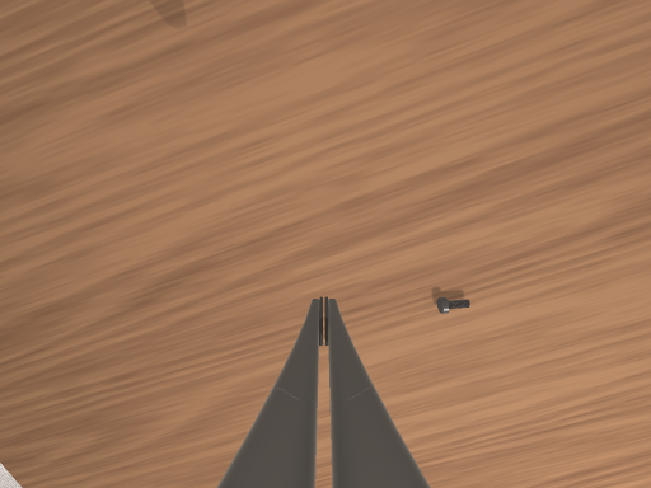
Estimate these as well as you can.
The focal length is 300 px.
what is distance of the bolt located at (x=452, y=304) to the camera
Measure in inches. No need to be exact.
It's roughly 11 inches from the lens.
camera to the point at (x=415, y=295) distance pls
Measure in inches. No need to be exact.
The point at (x=415, y=295) sits about 11 inches away.
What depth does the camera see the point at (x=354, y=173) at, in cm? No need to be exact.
Looks like 26 centimetres.
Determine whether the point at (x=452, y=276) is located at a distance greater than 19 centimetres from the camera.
Yes
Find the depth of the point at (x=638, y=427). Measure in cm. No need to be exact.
About 34 centimetres.
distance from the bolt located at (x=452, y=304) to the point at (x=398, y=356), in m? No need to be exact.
They're about 0.08 metres apart.
